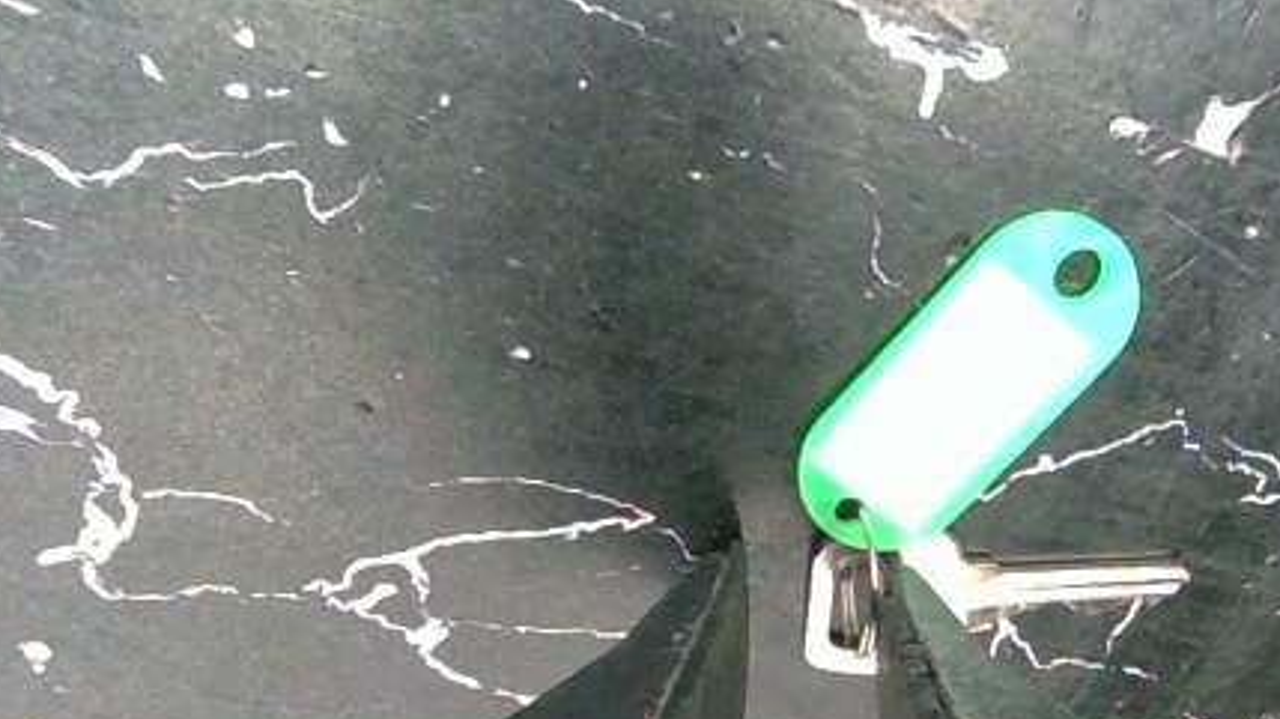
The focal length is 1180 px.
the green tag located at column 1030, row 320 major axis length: 49 millimetres
